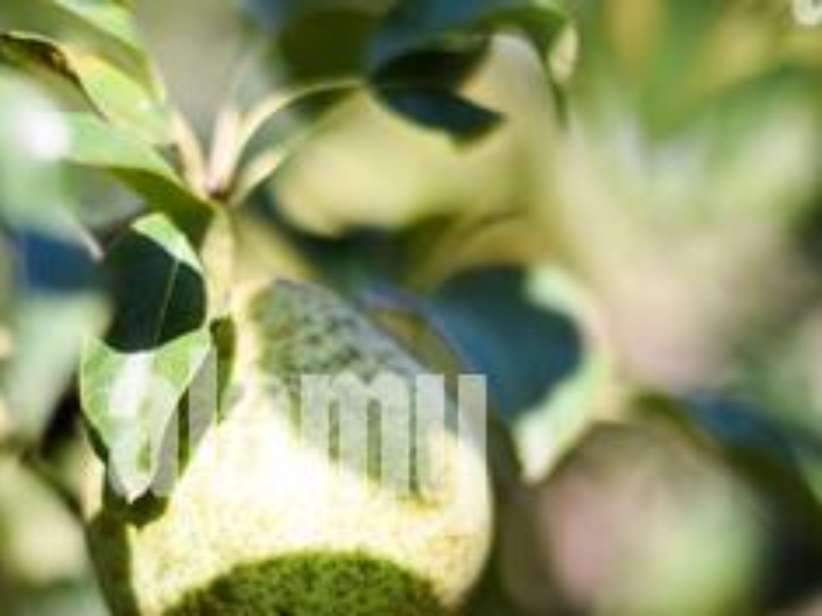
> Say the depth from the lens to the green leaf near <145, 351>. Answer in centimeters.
Close to 56.8 centimeters.
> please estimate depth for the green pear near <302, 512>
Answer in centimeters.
The depth is 59.9 centimeters.
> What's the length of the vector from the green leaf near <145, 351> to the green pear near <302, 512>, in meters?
Somewhere around 0.049 meters.
